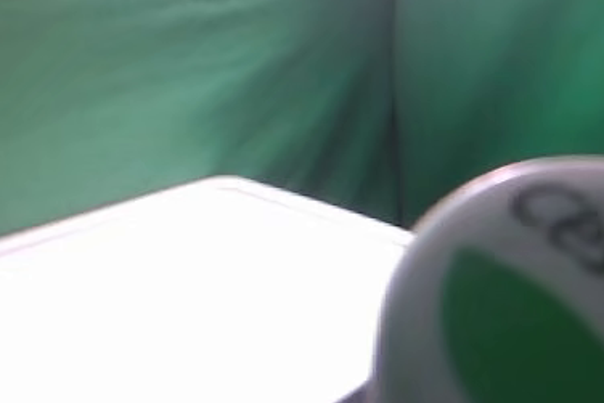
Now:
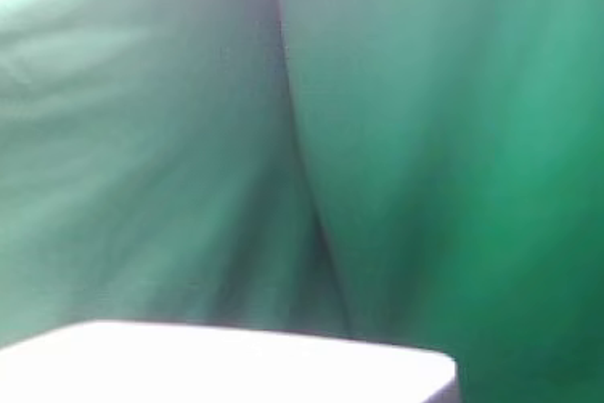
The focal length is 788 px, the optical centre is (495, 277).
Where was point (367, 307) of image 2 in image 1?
[426, 193]
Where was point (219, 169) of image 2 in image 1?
[334, 63]
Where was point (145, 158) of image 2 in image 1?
[284, 50]
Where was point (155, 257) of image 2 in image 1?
[278, 128]
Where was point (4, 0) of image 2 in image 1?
out of view
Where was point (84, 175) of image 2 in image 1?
[241, 61]
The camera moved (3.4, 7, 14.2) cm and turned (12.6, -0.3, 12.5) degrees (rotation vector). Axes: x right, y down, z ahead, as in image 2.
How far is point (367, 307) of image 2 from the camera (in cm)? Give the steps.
Same point in image 1: (426, 193)
Lens distortion: small
Without the rotation = (426, 193) rotated by (-12.6, 0.3, -12.5) degrees = (432, 382)
Parallax in y = 382 − 307 = 75 px
Pixels from centre = 382 − 277 = 105 px
Depth = (focal length × move down − pixels from centre × move ahead) / parallax = (788 × 7 − 105 × 14.2) / 75 = (5516 − 1491) / 75 = 4025 / 75 = 53.7 cm
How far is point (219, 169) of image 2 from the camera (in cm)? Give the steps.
Same point in image 1: (334, 63)
Lens distortion: small
Without the rotation = (334, 63) rotated by (-12.6, 0.3, -12.5) degrees = (320, 278)
Parallax in y = 278 − 169 = 109 px
Pixels from centre = 278 − 277 = 1 px
Depth = (focal length × move down − pixels from centre × move ahead) / parallax = (788 × 7 − 1 × 14.2) / 109 = (5516 − 14.2) / 109 = 5501.8 / 109 = 50.5 cm
